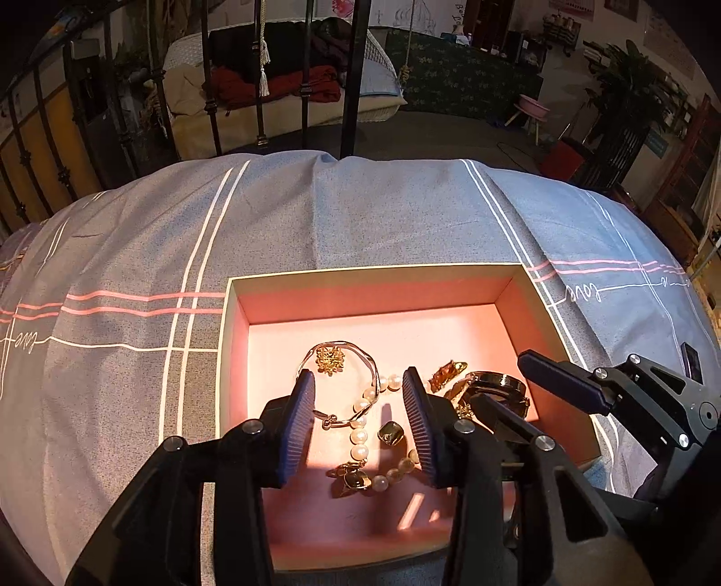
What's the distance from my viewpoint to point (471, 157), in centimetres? 146.3
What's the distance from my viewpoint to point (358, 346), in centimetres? 17.9
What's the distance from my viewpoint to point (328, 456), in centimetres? 13.9
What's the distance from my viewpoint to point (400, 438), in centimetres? 14.7
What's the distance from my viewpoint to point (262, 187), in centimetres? 25.3
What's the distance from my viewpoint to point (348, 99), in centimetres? 56.3
